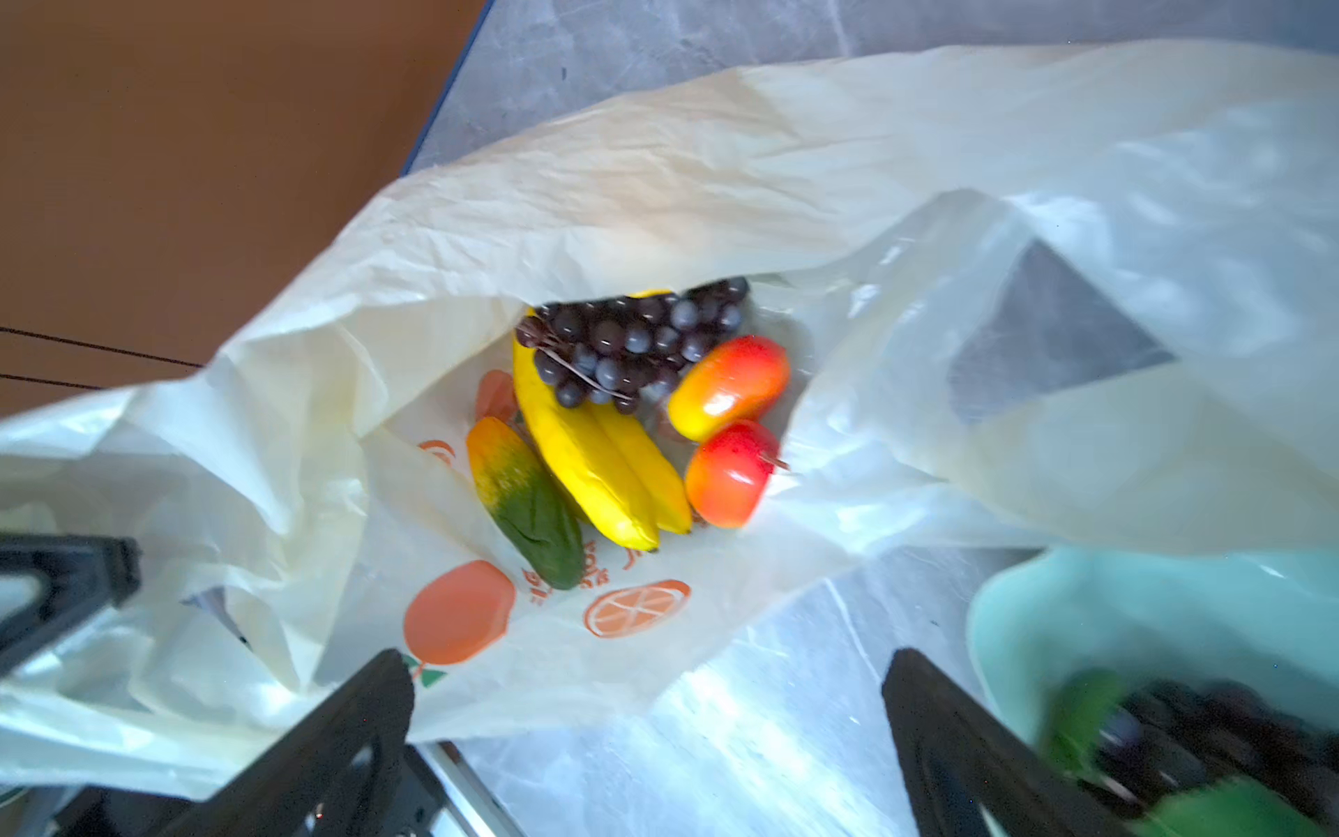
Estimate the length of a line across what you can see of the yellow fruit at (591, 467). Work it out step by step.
Actual size ~ 14.8 cm
Endpoints: (513, 350), (646, 550)
Apparent size = sqrt((646 - 513)**2 + (550 - 350)**2) = 240 px
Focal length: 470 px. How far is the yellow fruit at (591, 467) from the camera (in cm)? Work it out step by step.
Distance = focal length * actual size / apparent size = 470 * 14.8 / 240 = 29.0 cm
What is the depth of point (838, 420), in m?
0.197
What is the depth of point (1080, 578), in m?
0.221
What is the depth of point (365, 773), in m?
0.081
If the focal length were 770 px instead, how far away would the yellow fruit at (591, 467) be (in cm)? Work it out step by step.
Distance = focal length * actual size / apparent size = 770 * 14.8 / 240 = 47.5 cm
